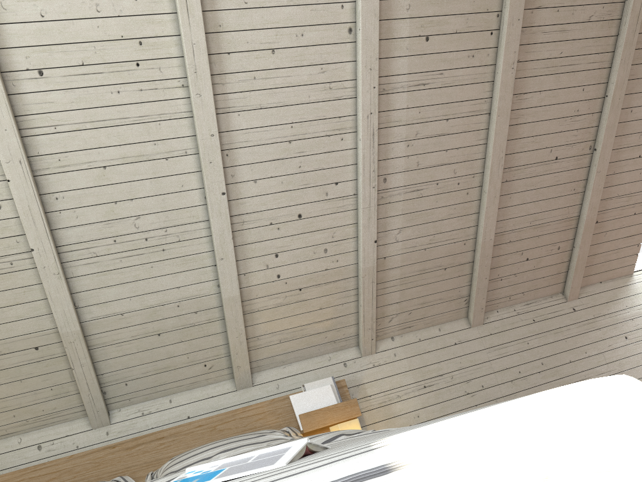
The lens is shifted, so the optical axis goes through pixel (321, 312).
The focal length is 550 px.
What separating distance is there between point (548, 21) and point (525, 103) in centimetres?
31

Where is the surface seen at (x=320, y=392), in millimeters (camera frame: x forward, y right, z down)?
(2339, -4, 338)

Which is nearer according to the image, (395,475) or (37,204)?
(395,475)

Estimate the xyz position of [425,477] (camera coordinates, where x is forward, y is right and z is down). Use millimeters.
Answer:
(531, 101, 158)

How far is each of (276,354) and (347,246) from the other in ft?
1.87

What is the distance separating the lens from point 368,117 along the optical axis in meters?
2.04

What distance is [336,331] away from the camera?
8.23 ft

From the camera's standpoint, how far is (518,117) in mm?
2323

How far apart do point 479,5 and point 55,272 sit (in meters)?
1.80

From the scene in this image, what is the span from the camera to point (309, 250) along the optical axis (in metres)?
2.26

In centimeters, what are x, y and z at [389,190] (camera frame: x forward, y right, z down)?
(226, 28, -50)

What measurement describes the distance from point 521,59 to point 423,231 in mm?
772

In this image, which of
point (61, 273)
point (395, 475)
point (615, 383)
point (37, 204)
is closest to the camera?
point (395, 475)

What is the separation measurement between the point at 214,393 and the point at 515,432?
6.38 ft

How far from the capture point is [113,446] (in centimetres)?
214

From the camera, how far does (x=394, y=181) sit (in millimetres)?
2249

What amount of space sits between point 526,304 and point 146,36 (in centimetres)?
215

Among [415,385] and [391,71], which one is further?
[415,385]

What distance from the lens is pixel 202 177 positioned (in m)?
1.96

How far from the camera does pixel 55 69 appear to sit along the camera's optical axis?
64.8 inches

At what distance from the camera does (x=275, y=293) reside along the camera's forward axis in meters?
2.29

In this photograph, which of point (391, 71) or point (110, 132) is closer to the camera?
point (110, 132)

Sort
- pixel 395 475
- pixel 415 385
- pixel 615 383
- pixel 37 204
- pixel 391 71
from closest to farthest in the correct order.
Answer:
pixel 395 475, pixel 615 383, pixel 37 204, pixel 391 71, pixel 415 385
